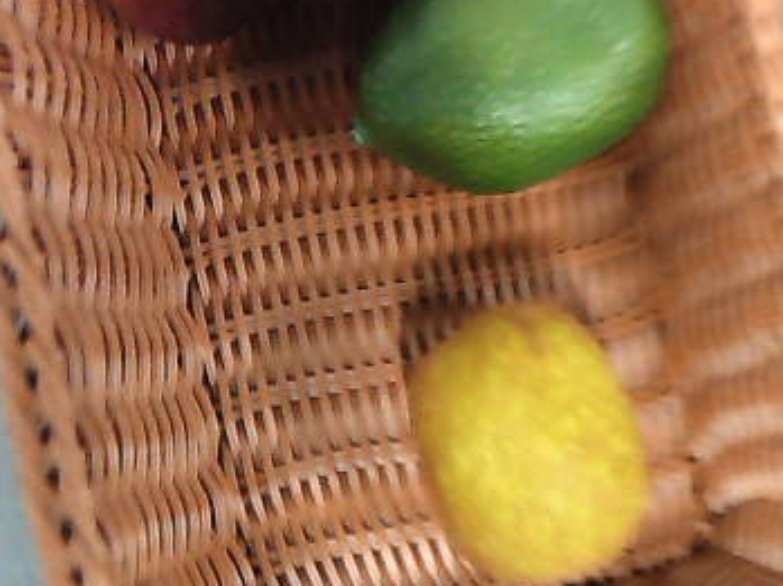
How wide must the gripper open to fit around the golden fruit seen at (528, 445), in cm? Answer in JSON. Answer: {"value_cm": 5.6}
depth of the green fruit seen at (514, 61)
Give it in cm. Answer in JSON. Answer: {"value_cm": 24.1}
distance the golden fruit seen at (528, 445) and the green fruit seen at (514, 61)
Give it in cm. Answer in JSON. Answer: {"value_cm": 9.1}
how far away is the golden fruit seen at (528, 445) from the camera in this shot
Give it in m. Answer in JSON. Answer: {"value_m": 0.239}
